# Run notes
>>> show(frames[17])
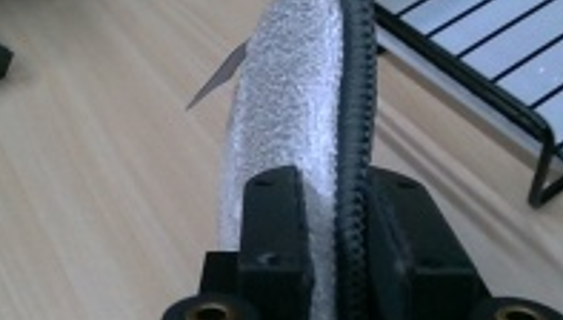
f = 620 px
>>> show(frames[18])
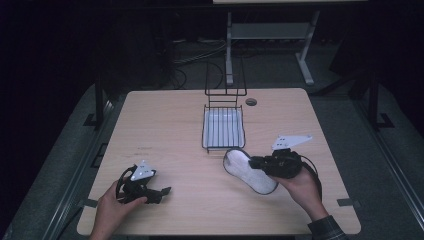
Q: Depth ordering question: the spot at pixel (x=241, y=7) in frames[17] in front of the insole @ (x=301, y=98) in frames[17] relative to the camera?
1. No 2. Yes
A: 1
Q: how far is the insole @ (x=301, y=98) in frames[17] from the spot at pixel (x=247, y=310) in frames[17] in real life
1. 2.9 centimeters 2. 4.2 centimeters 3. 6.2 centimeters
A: 3
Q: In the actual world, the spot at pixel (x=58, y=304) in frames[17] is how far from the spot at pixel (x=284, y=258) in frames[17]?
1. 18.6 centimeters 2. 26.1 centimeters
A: 1
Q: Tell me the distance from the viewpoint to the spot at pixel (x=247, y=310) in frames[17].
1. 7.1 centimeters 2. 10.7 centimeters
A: 1
